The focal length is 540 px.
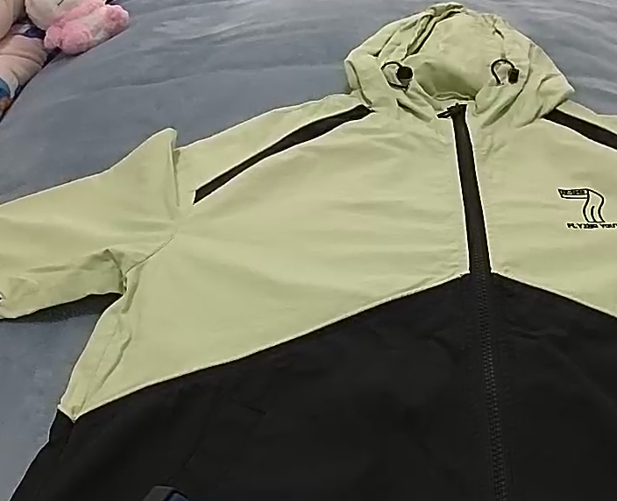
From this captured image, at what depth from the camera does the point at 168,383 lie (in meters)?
0.339

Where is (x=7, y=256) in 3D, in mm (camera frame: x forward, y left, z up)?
(493, 310, 7)

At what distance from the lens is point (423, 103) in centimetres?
55.7

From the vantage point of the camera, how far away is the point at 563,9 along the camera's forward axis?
77.4cm

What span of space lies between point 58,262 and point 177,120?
0.843ft

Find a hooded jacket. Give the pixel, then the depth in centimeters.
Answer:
[383, 238], 41.6 centimeters

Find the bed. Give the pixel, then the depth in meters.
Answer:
(260, 10), 0.884 meters

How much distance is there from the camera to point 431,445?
278mm

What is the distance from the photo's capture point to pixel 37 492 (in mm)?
288

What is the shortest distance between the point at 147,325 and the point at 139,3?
97.3cm

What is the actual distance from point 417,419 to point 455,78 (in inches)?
16.19

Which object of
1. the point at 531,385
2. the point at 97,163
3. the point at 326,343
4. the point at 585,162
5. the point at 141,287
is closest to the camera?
the point at 531,385

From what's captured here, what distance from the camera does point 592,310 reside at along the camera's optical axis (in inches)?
13.09

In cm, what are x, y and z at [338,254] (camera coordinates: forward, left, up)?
(40.8, -2.3, -0.3)

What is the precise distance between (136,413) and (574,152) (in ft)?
1.448

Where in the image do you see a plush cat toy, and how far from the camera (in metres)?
(72, 2), 0.873 metres

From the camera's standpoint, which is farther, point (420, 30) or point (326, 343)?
point (420, 30)

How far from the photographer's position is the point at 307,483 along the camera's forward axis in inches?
10.73

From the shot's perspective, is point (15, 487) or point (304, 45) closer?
point (15, 487)

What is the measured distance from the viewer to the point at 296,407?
31.2 cm
